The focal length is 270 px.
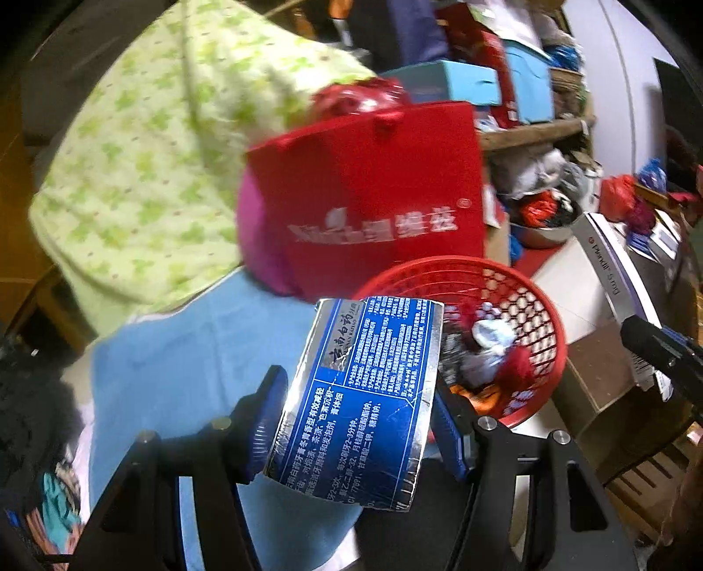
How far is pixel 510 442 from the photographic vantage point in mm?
63

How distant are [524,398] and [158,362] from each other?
0.77m

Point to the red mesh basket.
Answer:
[538,308]

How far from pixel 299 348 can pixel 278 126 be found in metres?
0.59

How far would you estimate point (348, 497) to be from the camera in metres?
0.07

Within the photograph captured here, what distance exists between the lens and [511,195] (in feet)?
3.06

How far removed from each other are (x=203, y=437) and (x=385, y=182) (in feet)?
1.03

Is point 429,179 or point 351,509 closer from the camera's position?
point 351,509

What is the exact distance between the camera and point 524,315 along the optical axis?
27.9 centimetres

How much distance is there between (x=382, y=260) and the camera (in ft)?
1.30

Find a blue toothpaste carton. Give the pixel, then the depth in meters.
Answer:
(358, 400), 0.097 meters

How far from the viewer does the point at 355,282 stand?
0.46 m

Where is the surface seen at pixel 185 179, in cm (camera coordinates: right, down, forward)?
(-66.0, -48.4, 84.6)

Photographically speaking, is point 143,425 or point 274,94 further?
point 274,94

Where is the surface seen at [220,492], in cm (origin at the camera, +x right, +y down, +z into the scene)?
(-3.2, 4.7, 4.8)

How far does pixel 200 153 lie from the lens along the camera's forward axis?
821mm

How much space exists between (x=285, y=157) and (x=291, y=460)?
339 mm

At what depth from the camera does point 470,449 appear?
0.215 feet

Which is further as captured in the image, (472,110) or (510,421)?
(472,110)
